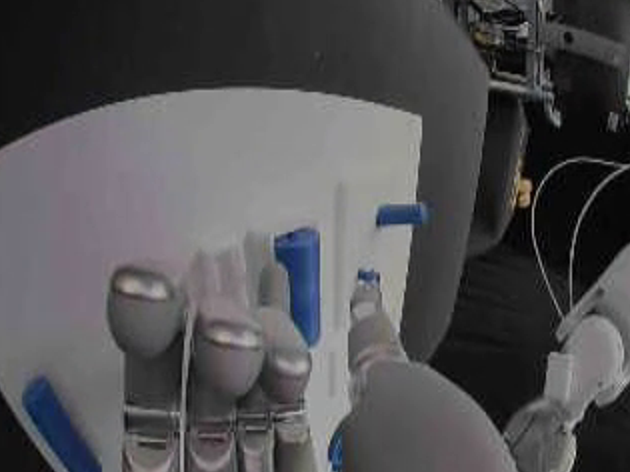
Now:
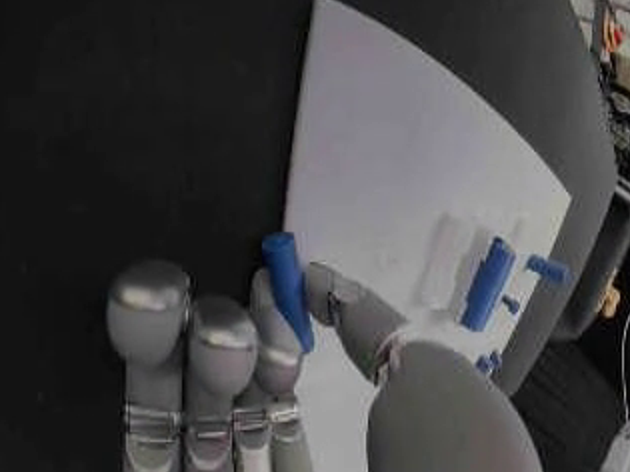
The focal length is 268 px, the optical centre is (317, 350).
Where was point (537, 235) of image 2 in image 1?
[386, 186]
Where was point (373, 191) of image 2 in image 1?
[76, 310]
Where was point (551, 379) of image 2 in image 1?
[488, 288]
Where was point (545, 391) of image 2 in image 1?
[484, 303]
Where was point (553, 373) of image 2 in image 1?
[488, 281]
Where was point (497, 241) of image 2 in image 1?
[289, 237]
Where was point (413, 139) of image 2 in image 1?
[95, 220]
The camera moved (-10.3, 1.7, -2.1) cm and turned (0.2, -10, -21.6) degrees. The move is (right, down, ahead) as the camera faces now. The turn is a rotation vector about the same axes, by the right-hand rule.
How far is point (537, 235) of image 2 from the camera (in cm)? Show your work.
Same point in image 1: (386, 186)
Lens distortion: too large to triangulate
Depth by eye ≈ 22.6 cm
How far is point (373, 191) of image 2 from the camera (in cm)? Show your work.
Same point in image 1: (76, 310)
Lens distortion: too large to triangulate
Depth by eye ≈ 12.4 cm
